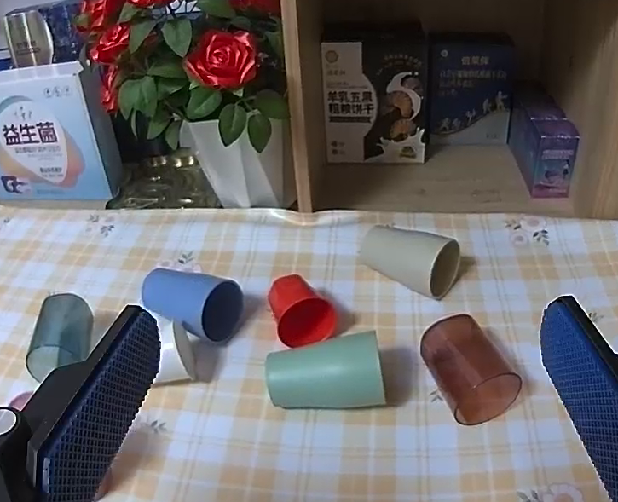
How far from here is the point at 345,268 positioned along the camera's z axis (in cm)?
66.7

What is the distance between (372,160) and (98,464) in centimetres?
86.1

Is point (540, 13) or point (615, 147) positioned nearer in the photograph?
point (615, 147)

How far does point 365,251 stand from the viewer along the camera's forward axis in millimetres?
638

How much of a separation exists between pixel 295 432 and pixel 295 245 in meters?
0.28

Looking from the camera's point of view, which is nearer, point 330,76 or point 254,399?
point 254,399

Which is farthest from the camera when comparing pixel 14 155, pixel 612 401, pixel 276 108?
pixel 14 155

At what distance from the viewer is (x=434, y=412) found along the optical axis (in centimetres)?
48.7

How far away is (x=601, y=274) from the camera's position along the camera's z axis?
0.61 meters

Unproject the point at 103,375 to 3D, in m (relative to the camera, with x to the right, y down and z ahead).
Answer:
(-0.039, 0.024, 0.092)

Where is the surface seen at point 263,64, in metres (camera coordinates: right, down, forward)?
(-0.058, -0.230, 0.624)

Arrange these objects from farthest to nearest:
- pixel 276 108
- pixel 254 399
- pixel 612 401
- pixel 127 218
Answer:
1. pixel 127 218
2. pixel 276 108
3. pixel 254 399
4. pixel 612 401

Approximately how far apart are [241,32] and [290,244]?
282mm

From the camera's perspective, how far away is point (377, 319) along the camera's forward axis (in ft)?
1.95

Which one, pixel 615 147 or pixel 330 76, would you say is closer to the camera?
pixel 615 147

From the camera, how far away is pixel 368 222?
723mm

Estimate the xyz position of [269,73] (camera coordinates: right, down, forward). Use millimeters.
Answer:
(-50, -217, 623)

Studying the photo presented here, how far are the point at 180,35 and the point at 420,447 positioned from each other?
49.0cm

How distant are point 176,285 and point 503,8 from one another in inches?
29.05

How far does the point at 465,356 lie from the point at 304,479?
183 millimetres

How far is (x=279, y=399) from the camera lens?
1.573 feet

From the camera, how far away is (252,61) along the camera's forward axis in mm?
553

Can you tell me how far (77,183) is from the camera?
2.857 ft
